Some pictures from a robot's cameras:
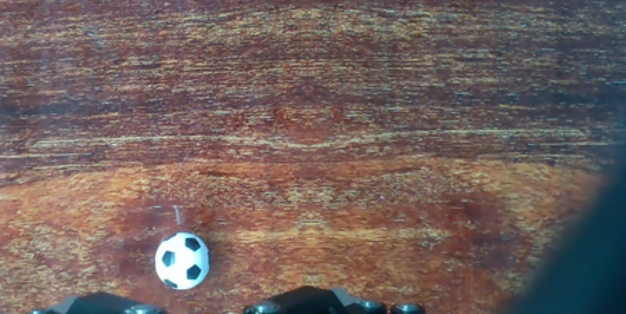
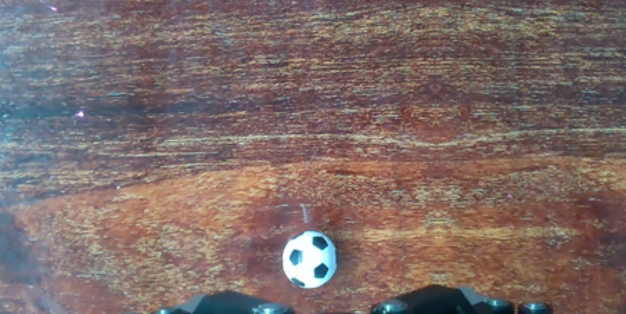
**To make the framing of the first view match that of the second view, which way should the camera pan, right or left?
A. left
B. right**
A

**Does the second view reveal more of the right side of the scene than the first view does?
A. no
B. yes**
A

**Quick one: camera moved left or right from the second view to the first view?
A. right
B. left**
A

